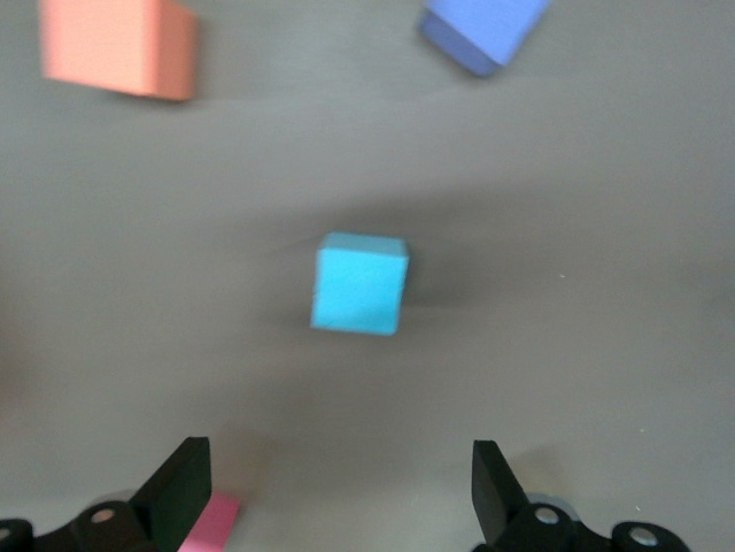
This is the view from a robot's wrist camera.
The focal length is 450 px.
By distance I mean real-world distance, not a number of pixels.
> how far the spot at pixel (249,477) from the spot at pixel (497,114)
About 16.0 inches.
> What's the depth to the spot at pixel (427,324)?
About 15.5 inches.
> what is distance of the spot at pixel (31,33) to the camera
About 12.6 inches.
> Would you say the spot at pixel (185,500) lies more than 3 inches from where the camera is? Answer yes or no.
Yes.
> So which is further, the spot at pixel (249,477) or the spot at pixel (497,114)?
The spot at pixel (249,477).
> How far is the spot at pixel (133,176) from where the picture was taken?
About 13.9 inches.
